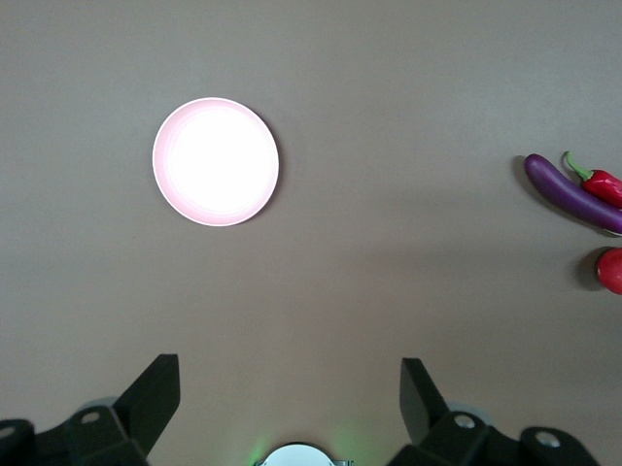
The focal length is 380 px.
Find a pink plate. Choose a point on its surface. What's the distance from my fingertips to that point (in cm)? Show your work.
Where the fingertips would meet: at (290, 379), depth ≈ 16.4 cm
Pink plate: at (216, 161), depth ≈ 59.9 cm
Forward = object depth - fingertip depth = 59.9 - 16.4 = 43.5 cm
Right of the fingertips ≈ -14.5 cm
Down from the fingertips ≈ -18.3 cm
Distance = √(forward² + right² + down²) = √(43.5² + (-14.5)² + (-18.3)²) = 49.4 cm
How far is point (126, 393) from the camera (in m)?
0.12
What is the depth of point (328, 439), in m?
0.72
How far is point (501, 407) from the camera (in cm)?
69.6
